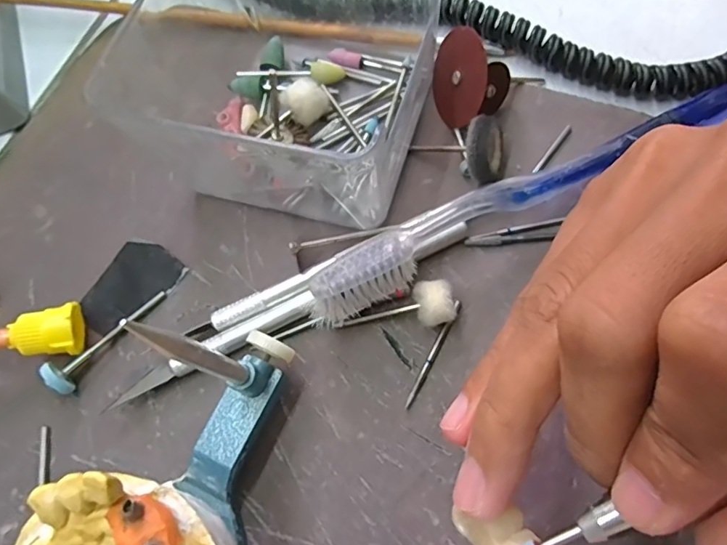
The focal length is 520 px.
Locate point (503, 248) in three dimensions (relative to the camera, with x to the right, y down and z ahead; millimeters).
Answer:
(53, -9, 191)

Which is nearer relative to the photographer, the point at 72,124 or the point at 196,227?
the point at 196,227

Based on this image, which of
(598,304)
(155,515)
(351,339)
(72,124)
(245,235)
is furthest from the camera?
(72,124)

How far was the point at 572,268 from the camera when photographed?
0.11m

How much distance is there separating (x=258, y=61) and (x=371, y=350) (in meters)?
0.14

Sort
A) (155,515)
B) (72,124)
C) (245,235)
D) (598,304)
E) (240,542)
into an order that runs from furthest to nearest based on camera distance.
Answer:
(72,124)
(245,235)
(240,542)
(155,515)
(598,304)

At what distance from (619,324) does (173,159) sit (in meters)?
0.20

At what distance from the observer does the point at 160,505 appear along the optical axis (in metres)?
0.13

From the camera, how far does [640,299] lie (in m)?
0.09

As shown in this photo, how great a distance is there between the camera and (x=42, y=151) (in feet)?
0.79

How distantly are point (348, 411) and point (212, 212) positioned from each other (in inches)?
3.87

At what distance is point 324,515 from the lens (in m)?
0.17

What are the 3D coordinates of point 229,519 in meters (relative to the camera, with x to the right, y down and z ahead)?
(-0.040, 0.075, 0.164)

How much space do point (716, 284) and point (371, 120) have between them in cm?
15.8

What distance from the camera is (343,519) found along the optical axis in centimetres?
16.6

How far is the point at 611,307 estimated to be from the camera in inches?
3.56

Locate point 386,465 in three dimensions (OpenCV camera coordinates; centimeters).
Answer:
(0.8, 6.3, 17.0)

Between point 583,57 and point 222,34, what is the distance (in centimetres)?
16.2

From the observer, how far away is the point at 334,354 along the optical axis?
186 millimetres

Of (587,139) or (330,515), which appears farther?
(587,139)

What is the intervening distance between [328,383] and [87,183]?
13.9 centimetres

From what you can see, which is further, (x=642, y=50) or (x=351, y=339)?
(x=642, y=50)

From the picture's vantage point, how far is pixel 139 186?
0.22 m
